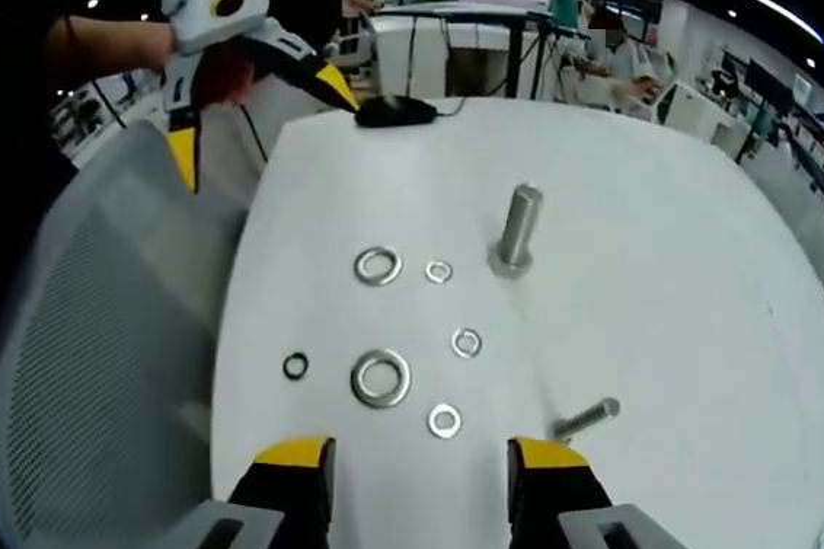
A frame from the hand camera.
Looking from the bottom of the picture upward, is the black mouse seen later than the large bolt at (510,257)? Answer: yes
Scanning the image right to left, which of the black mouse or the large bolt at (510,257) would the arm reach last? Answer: the black mouse
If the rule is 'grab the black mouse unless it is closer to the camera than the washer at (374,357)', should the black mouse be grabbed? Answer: yes
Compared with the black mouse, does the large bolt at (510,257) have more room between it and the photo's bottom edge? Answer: no
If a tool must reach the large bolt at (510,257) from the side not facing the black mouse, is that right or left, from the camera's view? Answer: right
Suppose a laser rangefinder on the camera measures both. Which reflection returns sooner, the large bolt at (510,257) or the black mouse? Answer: the large bolt
